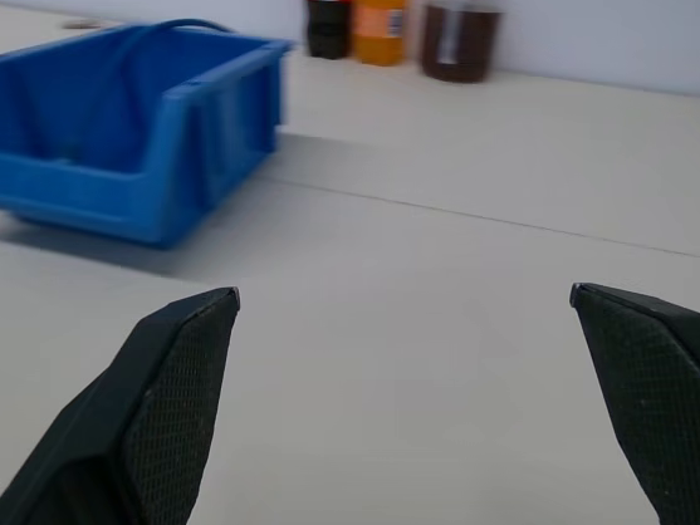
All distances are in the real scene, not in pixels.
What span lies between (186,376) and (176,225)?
20.6 cm

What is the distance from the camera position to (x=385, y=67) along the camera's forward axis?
2.028 feet

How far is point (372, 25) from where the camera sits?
1.956ft

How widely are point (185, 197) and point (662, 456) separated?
9.69 inches

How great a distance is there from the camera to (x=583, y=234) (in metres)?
0.312

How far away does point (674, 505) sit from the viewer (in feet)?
0.232

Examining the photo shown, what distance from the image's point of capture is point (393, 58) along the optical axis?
62.2 centimetres

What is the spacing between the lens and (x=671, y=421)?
7.1cm

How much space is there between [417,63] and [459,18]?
9.7 centimetres

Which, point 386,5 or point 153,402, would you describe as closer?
point 153,402

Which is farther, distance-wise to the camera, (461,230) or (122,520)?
(461,230)

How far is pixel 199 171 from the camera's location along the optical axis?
0.902 feet

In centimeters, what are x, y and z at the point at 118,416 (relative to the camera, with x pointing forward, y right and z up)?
(6.1, -2.8, -1.9)

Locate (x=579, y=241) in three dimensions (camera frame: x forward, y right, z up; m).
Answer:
(0.305, 0.143, 0.013)

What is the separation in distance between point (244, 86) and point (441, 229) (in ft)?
0.495

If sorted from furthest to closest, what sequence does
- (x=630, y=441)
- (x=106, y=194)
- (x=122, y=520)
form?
(x=106, y=194) → (x=630, y=441) → (x=122, y=520)

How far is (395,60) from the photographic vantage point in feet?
2.057
